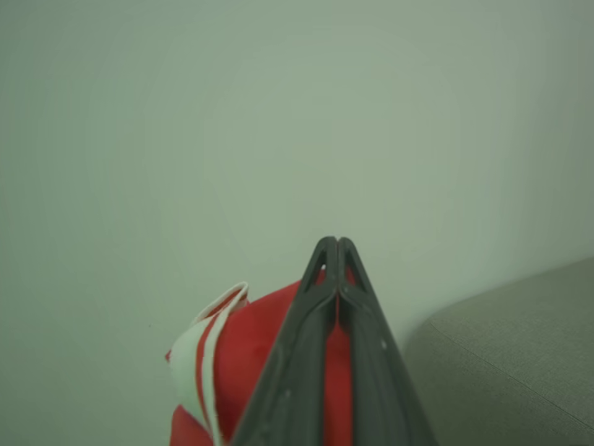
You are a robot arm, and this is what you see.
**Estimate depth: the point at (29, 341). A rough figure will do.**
Depth: 18 inches.

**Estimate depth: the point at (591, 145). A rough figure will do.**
Depth: 30 inches.

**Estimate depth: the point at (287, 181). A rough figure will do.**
Depth: 21 inches.

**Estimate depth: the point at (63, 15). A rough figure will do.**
Depth: 16 inches.

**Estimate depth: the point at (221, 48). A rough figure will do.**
Depth: 18 inches.

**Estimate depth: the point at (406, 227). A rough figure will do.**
Depth: 25 inches.

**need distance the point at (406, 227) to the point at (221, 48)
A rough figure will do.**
18 inches or so.

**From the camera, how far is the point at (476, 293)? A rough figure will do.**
Roughly 29 inches.

